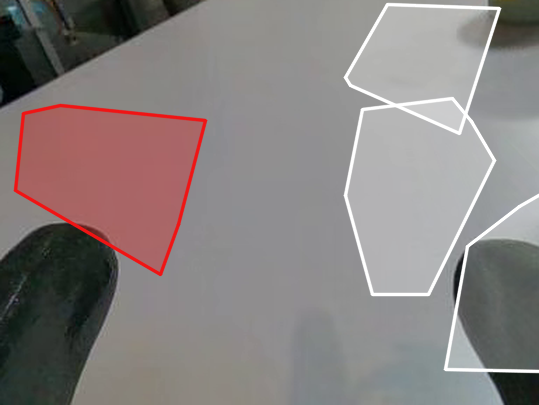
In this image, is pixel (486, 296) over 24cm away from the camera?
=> No.
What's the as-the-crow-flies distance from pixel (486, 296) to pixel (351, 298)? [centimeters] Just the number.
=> 16.4
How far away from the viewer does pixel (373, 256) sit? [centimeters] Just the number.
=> 27.5
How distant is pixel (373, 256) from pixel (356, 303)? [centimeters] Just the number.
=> 3.1
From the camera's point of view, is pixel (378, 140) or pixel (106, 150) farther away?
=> pixel (106, 150)
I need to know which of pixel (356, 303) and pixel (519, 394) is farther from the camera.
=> pixel (356, 303)
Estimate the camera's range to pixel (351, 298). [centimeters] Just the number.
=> 25.7
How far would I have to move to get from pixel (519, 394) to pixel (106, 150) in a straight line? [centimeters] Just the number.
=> 42.0
